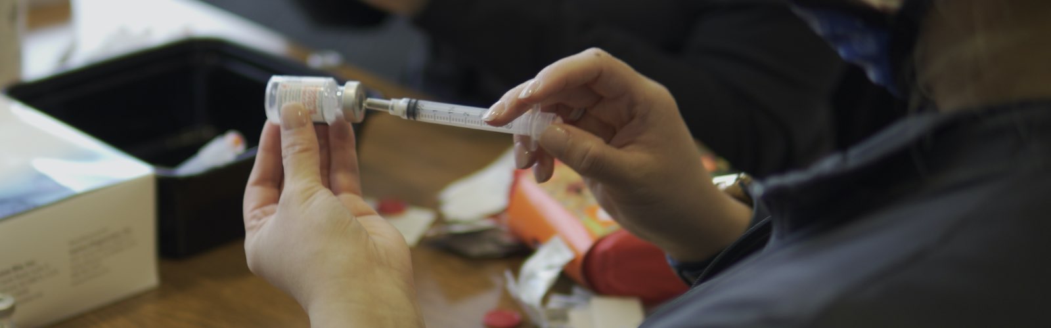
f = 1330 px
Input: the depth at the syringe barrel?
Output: 617 millimetres.
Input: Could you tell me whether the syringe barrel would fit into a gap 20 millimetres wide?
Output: Yes.
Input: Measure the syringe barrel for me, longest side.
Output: 75 millimetres.
